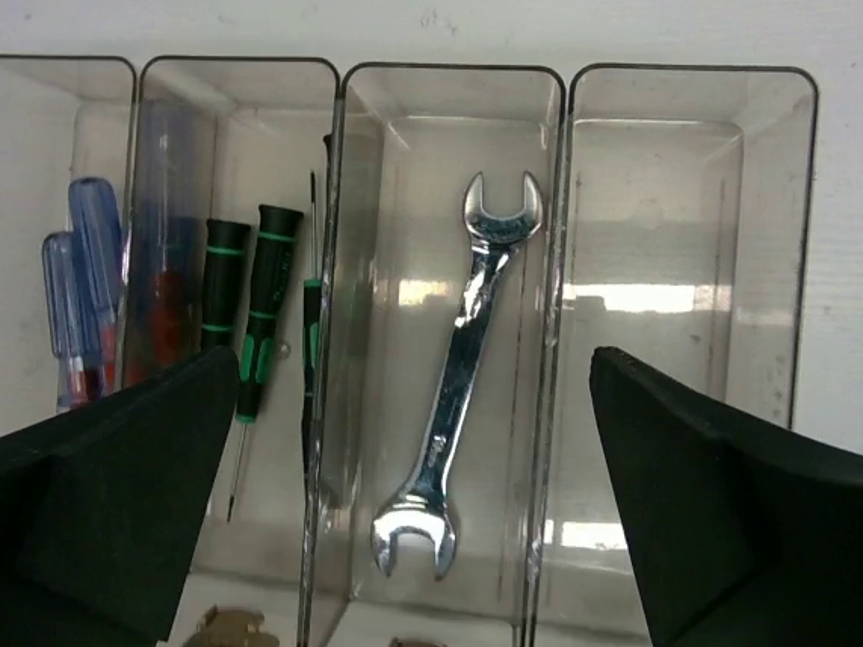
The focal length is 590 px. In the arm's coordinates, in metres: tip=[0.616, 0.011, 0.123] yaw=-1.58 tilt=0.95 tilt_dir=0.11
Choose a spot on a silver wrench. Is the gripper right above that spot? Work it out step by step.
Silver wrench: pixel (416, 508)
Going straight down, the gripper lands at: (461, 345)
Offset right in the picture ≈ -0.020 m
Offset up in the picture ≈ -0.071 m
Picture right, in the arm's axes = (cos(yaw), sin(yaw)) = (cos(-1.58), sin(-1.58)) = (-0.009, -1.000)
Picture up, in the arm's axes = (-sin(yaw), cos(yaw)) = (1.000, -0.009)
Move = offset right × picture right + offset up × picture up = -0.020 × (-0.009, -1.000) + (-0.071) × (1.000, -0.009) = (-0.071, 0.021) m
New position = tip + move = (0.616, 0.011) + (-0.071, 0.021) = (0.545, 0.032) m
Length of the move = √((-0.071)² + 0.021²) = 0.074 m
Lined up (within 0.02 m)? 0.074 ≥ 0.02, so no
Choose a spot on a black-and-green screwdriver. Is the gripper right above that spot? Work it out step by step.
Black-and-green screwdriver: pixel (277, 221)
Going straight down, the gripper lands at: (461, 345)
Offset right in the picture ≈ -0.076 m
Offset up in the picture ≈ 0.052 m
Picture right, in the arm's axes = (cos(yaw), sin(yaw)) = (cos(-1.58), sin(-1.58)) = (-0.009, -1.000)
Picture up, in the arm's axes = (-sin(yaw), cos(yaw)) = (1.000, -0.009)
Move = offset right × picture right + offset up × picture up = -0.076 × (-0.009, -1.000) + 0.052 × (1.000, -0.009) = (0.053, 0.076) m
New position = tip + move = (0.616, 0.011) + (0.053, 0.076) = (0.669, 0.087) m
Length of the move = √(0.053² + 0.076²) = 0.093 m
Lined up (within 0.02 m)? 0.093 ≥ 0.02, so no
